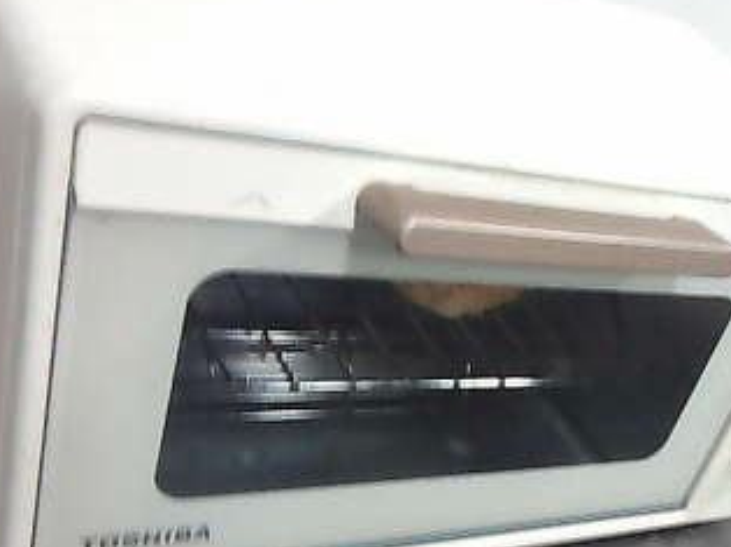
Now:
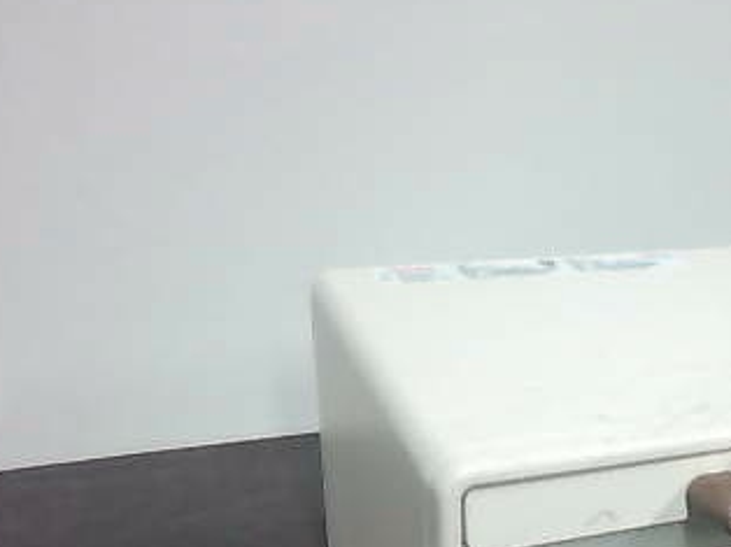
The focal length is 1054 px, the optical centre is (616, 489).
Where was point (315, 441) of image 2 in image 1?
out of view
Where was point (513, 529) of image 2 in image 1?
[137, 185]
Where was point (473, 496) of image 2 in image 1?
[90, 129]
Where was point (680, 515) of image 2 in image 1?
[346, 223]
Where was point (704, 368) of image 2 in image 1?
[399, 71]
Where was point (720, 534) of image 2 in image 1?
[388, 253]
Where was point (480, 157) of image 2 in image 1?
out of view
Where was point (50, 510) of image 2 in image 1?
out of view
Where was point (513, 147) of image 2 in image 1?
out of view
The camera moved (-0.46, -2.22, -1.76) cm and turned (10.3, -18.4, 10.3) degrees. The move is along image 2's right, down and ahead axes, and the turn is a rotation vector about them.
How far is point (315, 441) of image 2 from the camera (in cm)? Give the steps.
In image 1: out of view, so can't triangulate
Estimated depth ≈ 77.6 cm
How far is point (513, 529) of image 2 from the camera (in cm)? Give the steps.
In image 1: (137, 185)
Lens distortion: small
With the camera's turn undone = (137, 185) rotated by (-10.3, 18.4, -10.3) degrees = (487, 451)
Disparity in y = 451 − 529 = -78 px
Pixels from centre = 451 − 489 = -38 px
Depth = (focal length × move down − pixels from centre × move ahead) / disparity = (1054 × (-2.22) − (-38) × (-1.76)) / (-78) = (-2339.88 − 66.88) / (-78) = -2406.76 / (-78) = 30.9 cm
